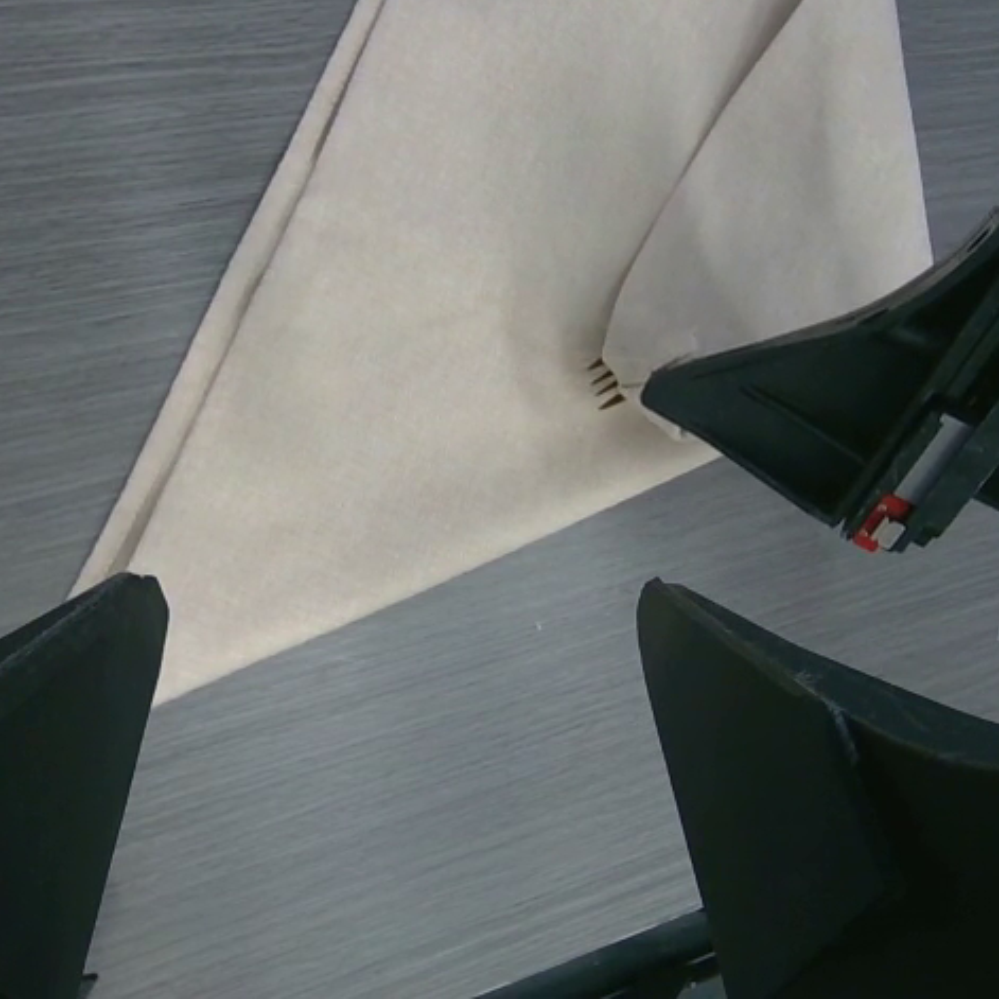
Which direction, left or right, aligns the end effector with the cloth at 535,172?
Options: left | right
right
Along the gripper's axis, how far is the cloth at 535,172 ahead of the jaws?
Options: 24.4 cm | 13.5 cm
24.4 cm
